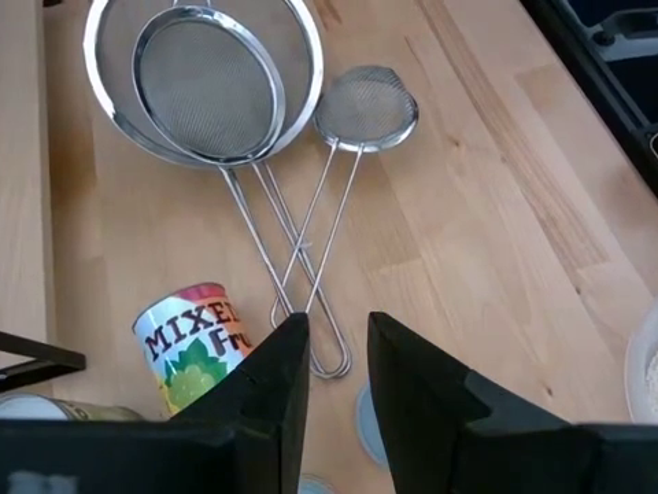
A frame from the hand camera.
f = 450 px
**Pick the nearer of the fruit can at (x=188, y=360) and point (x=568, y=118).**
fruit can at (x=188, y=360)

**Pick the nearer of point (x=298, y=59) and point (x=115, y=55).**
point (x=115, y=55)

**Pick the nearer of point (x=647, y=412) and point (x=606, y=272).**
point (x=647, y=412)

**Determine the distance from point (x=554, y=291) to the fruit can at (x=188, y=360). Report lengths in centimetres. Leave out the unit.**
25.4

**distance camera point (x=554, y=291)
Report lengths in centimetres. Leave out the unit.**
32.6

